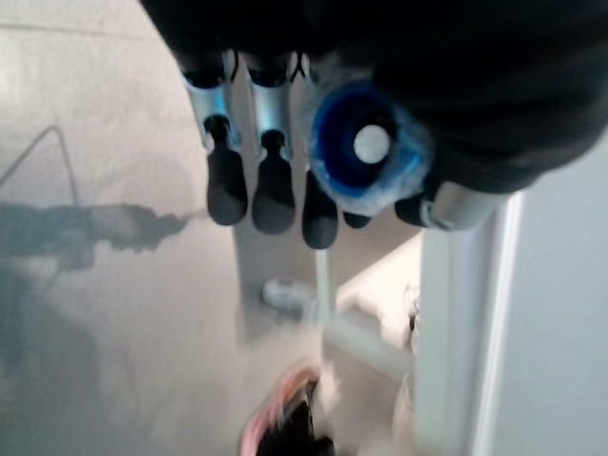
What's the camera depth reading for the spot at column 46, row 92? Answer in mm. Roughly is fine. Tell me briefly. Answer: About 406 millimeters.
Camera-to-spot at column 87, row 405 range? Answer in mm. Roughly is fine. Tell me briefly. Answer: I'd estimate 489 millimeters.
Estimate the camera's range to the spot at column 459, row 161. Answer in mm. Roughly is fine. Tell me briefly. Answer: It's roughly 69 millimeters from the lens.
